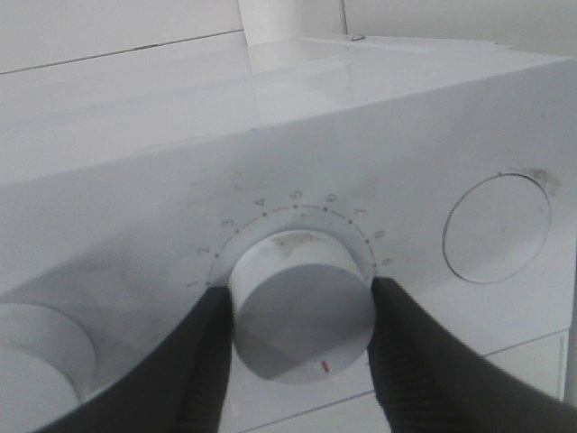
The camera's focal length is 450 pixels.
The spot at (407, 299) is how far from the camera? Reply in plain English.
In camera coordinates, the spot at (407, 299) has a depth of 105 mm.
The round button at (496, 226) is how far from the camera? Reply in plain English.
In camera coordinates, the round button at (496, 226) has a depth of 133 mm.
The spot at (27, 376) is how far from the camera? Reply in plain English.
In camera coordinates, the spot at (27, 376) has a depth of 100 mm.
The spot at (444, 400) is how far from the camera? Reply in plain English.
In camera coordinates, the spot at (444, 400) has a depth of 68 mm.
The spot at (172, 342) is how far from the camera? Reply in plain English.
In camera coordinates, the spot at (172, 342) has a depth of 89 mm.
